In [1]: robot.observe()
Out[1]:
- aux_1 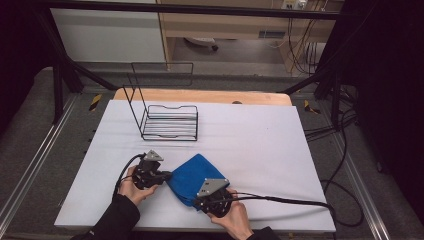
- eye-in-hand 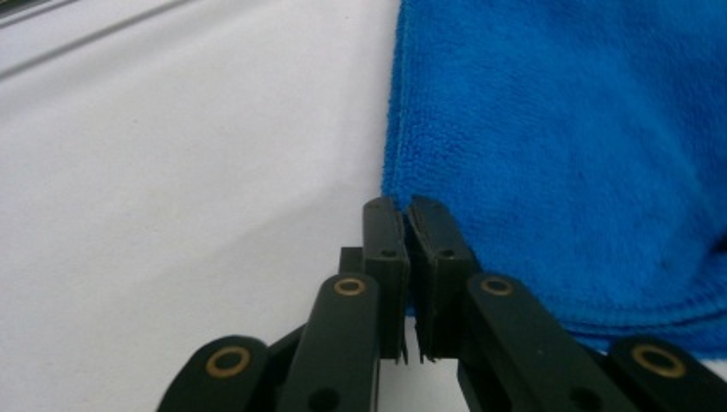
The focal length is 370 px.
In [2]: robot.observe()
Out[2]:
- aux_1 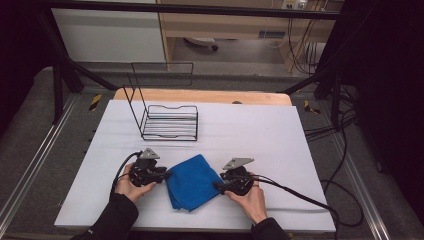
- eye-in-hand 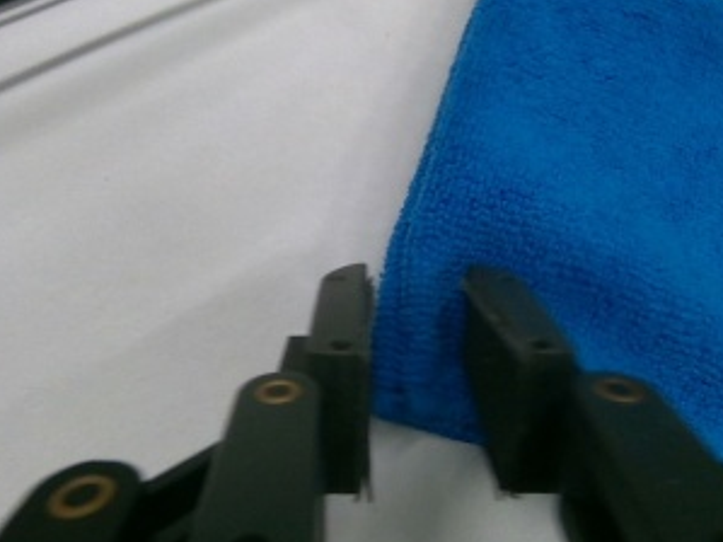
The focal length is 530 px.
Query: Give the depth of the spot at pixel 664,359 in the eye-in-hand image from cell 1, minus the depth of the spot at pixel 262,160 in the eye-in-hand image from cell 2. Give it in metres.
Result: -0.083
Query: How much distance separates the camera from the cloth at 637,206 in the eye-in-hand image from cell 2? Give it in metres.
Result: 0.122
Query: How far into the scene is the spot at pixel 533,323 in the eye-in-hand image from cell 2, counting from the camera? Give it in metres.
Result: 0.081
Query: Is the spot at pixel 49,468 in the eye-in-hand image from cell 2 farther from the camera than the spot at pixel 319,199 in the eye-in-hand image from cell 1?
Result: no
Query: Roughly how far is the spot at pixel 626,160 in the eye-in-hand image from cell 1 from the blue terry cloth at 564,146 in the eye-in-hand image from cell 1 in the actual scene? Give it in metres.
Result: 0.023
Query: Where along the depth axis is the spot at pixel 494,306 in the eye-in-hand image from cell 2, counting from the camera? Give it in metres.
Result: 0.087
